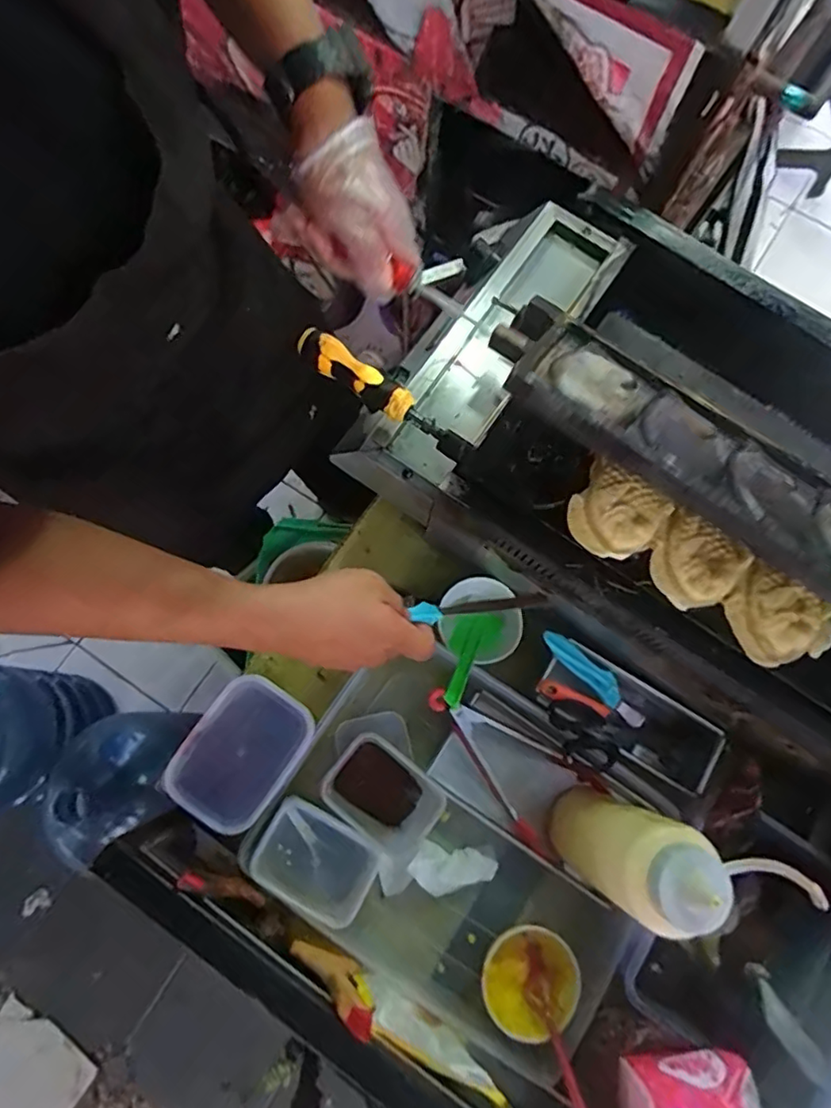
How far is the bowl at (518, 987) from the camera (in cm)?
57.6
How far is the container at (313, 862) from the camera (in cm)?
55.3
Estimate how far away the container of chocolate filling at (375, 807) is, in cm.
58.8
